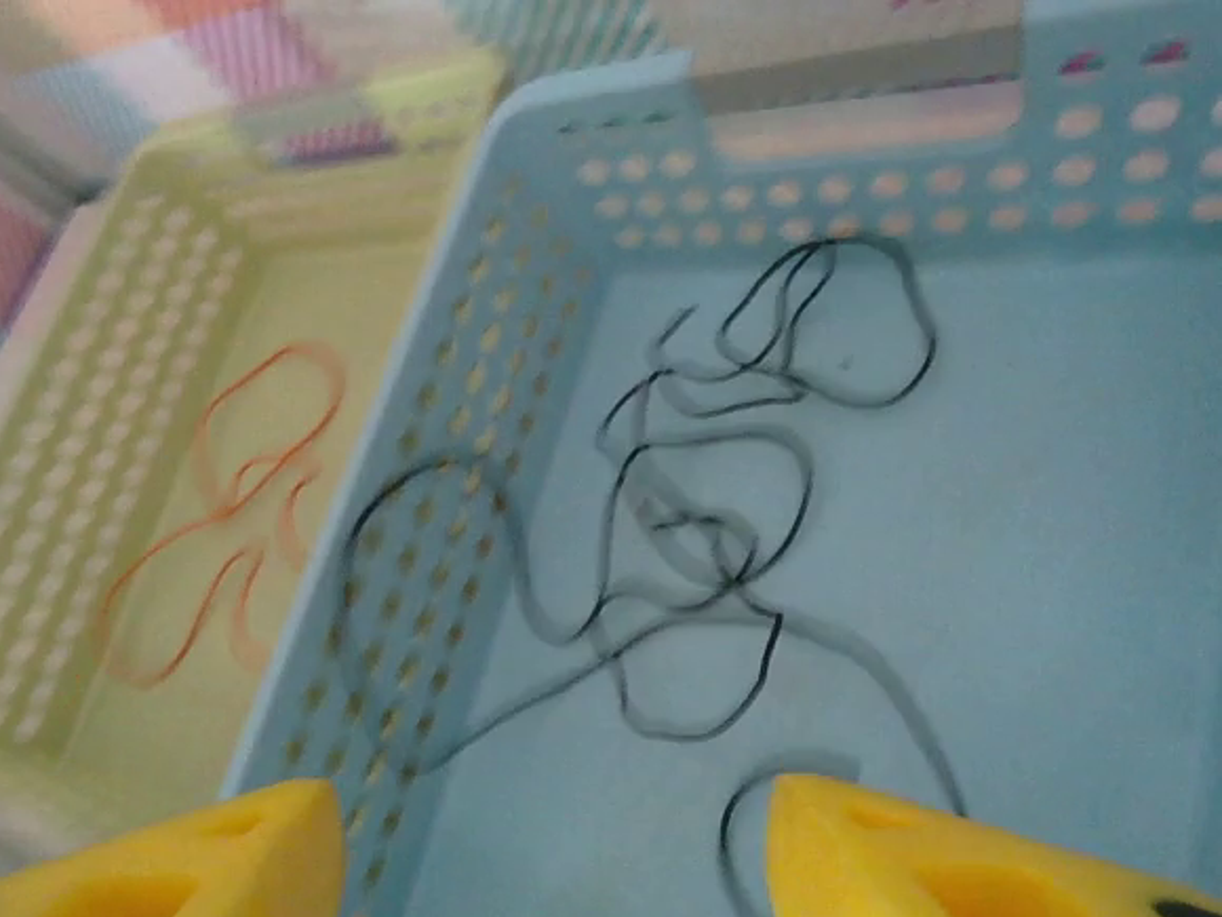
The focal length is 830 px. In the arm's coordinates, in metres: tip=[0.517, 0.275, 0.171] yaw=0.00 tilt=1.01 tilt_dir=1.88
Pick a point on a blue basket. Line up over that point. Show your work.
Blue basket: pixel (506, 317)
Spot straight below the gripper: (807, 880)
Error right in the picture ≈ -0.061 m
Error up in the picture ≈ 0.167 m
Picture right, in the arm's axes = (cos(yaw), sin(yaw)) = (cos(0.00), sin(0.00)) = (1.000, 0.000)
Picture up, in the arm's axes = (-sin(yaw), cos(yaw)) = (0.000, 1.000)
Move = error right × picture right + error up × picture up = -0.061 × (1.000, 0.000) + 0.167 × (0.000, 1.000) = (-0.061, 0.167) m
Target = tip + move = (0.517, 0.275) + (-0.061, 0.167) = (0.456, 0.442) m
Length of the move = √((-0.061)² + 0.167²) = 0.178 m
Lined up already (within 0.02 m)? 0.178 ≥ 0.02, so no
